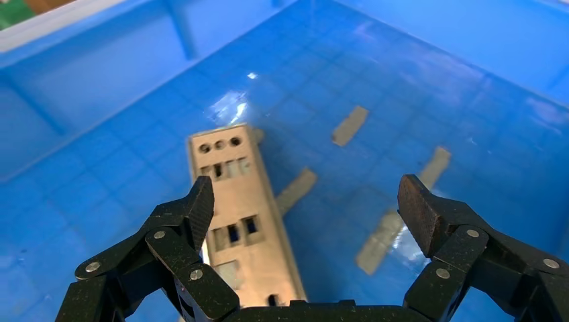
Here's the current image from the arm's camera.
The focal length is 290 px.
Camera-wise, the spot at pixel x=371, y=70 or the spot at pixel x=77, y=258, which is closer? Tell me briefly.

The spot at pixel x=77, y=258, I think.

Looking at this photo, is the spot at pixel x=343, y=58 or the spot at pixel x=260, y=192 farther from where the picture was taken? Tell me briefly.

That's the spot at pixel x=343, y=58.

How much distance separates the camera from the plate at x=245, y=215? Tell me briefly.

I'd say 18.3 centimeters.

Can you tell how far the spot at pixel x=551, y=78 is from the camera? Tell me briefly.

I'd estimate 25.3 centimeters.

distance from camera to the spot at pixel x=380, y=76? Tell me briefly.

Its depth is about 28.6 centimeters.

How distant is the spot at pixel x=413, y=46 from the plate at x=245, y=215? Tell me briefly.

Approximately 25.9 centimeters.

